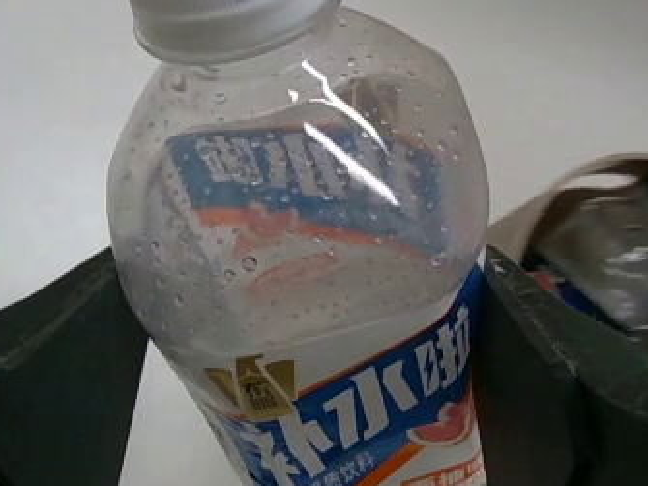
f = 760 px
Q: Camera-to-point at (103,70) range?
1: 52.9cm
2: 91.9cm
A: 1
Q: depth from camera for the point at (227,122)
1: 11.3cm
2: 22.8cm
3: 16.0cm
4: 32.3cm
A: 1
Q: Tell me how far into the scene the point at (41,8) sits, measured from the camera.
1: 34.4cm
2: 52.3cm
A: 2
Q: Which of these is closer to the viewer: the point at (229,469) or the point at (219,399)?
1: the point at (219,399)
2: the point at (229,469)
A: 1
Q: Estimate depth: the point at (300,175).
1: 11.3cm
2: 7.4cm
3: 17.1cm
A: 1
Q: How far away from the viewer does the point at (258,312) sit?
1: 11.7cm
2: 20.1cm
3: 6.8cm
A: 1
